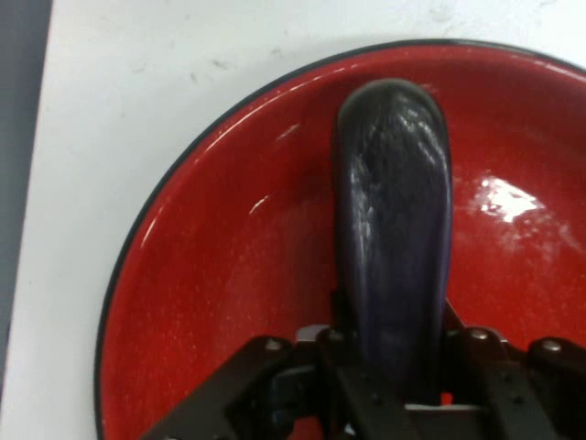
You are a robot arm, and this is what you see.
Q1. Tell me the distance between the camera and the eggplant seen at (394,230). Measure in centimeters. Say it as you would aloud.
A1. Sixteen centimetres

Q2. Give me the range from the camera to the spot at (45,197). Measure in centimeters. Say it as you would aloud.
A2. Twenty-five centimetres

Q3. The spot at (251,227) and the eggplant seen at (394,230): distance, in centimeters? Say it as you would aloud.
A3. Ten centimetres

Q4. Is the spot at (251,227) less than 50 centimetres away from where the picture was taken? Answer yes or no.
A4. Yes

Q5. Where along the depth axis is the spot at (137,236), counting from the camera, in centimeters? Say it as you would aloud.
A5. Twenty-two centimetres

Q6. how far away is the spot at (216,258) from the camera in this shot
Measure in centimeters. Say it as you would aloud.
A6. Twenty-four centimetres

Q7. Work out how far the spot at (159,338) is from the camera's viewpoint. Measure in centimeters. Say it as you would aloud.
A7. Twenty-three centimetres

